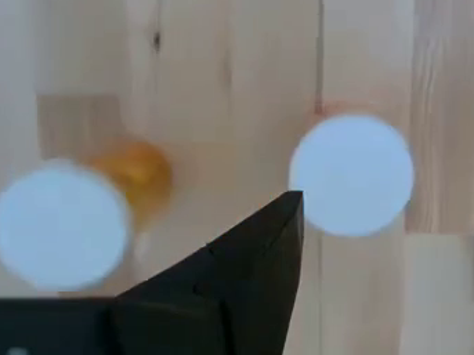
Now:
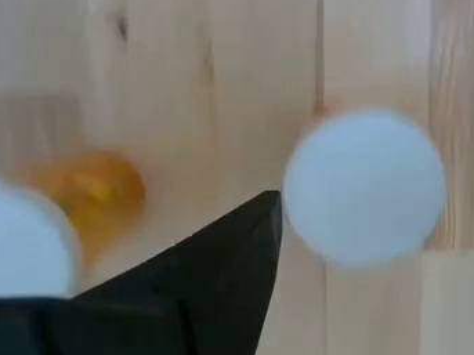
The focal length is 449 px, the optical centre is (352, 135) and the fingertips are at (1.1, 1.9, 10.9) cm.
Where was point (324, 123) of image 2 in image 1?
[321, 122]
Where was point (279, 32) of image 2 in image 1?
[287, 45]
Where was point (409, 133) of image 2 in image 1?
[387, 133]
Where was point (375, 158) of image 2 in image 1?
[360, 153]
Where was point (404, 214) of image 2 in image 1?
[382, 198]
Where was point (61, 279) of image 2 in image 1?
[118, 247]
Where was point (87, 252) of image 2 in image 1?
[136, 222]
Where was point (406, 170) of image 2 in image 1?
[384, 163]
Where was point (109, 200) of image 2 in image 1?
[148, 182]
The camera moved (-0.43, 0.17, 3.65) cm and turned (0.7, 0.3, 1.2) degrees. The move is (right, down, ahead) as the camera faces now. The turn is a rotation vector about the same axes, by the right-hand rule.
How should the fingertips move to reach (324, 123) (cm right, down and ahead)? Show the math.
In image 1: (321, 122)
Lens distortion: small
Corrected for the turn = (321, 122) rotated by (-0.7, -0.3, -1.2) degrees = (318, 128)
Disparity in x = 318 - 324 = -6 px, too small to triangulate
Estimated depth: about 12.4 cm
Right of the camera = (x - centre x) * depth / focal length = (324 - 352) * 12.4 / 449 = -0.8 cm
Down from the camera = (y - centre y) * depth / focal length = (123 - 135) * 12.4 / 449 = -0.3 cm
From the fingertips = (right, down, depth) - fingertips = (-0.8, -0.3, 12.4) - (1.1, 1.9, 10.9) = (-1.9, -2.2, 1.5) cm
Between the fingers? no
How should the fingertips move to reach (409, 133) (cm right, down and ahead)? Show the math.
In image 1: (387, 133)
Lens distortion: small
Corrected for the turn = (387, 133) rotated by (-0.7, -0.3, -1.2) degrees = (385, 138)
Disparity in x = 385 - 409 = -24 px
Pixels from centre = 385 - 352 = 33 px
Depth = (focal length * move right - pixels from centre * move ahead) / disparity = (449 * (-0.43) - 33 * 3.65) / (-24) = (-193.07 - 120.45) / (-24) = -313.52 / (-24) = 13.1 cm
Right of the camera = (x - centre x) * depth / focal length = (409 - 352) * 13.1 / 449 = 1.7 cm
Down from the camera = (y - centre y) * depth / focal length = (133 - 135) * 13.1 / 449 = -0.1 cm
From the fingertips = (right, down, depth) - fingertips = (1.7, -0.1, 13.1) - (1.1, 1.9, 10.9) = (0.6, -2.0, 2.2) cm
Between the fingers? no
